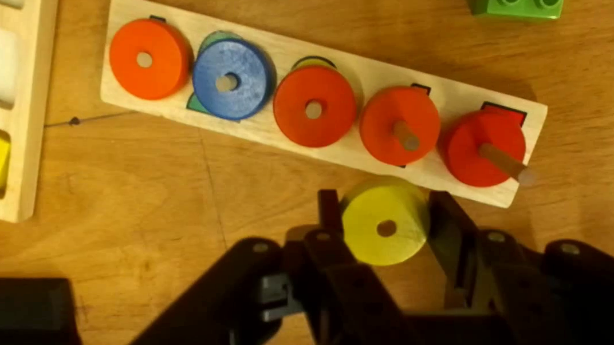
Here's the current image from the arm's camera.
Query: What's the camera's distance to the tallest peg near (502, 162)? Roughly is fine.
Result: The camera is 17 cm from the tallest peg near (502, 162).
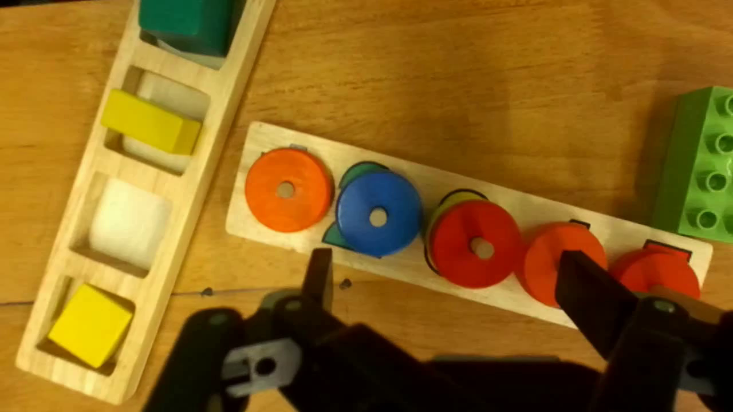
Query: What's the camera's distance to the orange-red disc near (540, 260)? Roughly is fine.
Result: The camera is 18 cm from the orange-red disc near (540, 260).
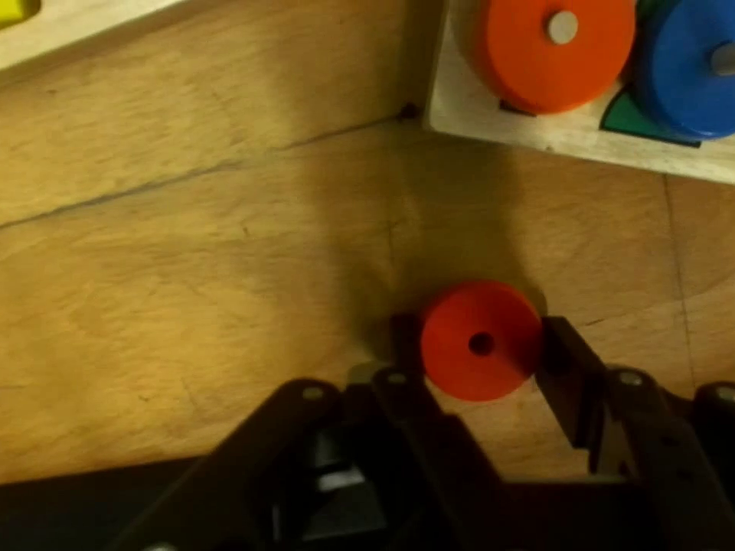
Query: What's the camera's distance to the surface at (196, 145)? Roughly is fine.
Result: The camera is 16 cm from the surface at (196, 145).
